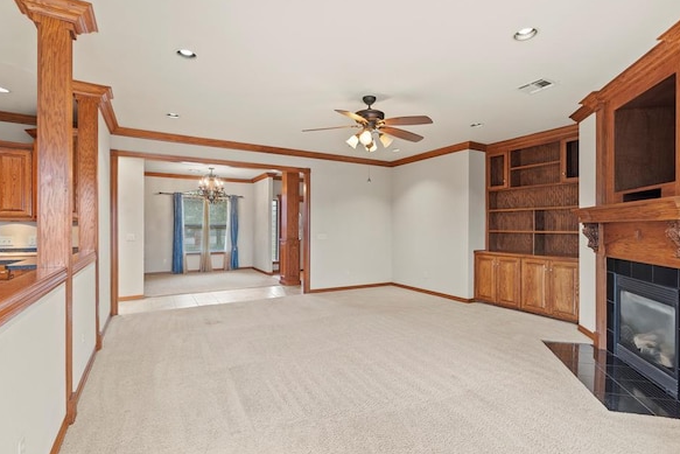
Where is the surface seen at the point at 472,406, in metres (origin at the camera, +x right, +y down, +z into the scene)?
(0.96, 1.30, 2.64)

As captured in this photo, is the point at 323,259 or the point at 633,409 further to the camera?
the point at 323,259

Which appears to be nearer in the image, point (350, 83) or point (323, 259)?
point (350, 83)

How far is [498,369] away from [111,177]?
544cm

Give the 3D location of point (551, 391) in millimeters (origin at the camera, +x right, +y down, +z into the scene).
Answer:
(1661, 1293, 2861)

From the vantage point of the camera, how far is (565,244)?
5533 millimetres

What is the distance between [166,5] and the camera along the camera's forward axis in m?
2.34

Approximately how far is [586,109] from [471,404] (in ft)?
11.6

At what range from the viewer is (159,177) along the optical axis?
996 centimetres

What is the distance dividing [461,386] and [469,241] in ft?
11.5

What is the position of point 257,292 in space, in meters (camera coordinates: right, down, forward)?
(-1.62, 1.29, 7.29)

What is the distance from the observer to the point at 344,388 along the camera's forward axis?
9.76 feet

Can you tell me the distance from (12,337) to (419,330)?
152 inches

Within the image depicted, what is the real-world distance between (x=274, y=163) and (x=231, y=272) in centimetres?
476

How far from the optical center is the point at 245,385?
9.94 ft

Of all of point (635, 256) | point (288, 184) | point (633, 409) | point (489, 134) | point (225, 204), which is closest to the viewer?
point (633, 409)

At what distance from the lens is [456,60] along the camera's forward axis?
3063mm

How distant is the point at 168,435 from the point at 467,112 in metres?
4.34

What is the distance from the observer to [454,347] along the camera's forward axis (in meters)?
3.91

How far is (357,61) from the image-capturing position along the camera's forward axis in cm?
309

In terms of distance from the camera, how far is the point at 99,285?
420 centimetres

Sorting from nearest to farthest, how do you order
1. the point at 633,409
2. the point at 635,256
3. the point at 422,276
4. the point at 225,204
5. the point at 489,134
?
the point at 633,409
the point at 635,256
the point at 489,134
the point at 422,276
the point at 225,204

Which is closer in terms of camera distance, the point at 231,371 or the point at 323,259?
the point at 231,371
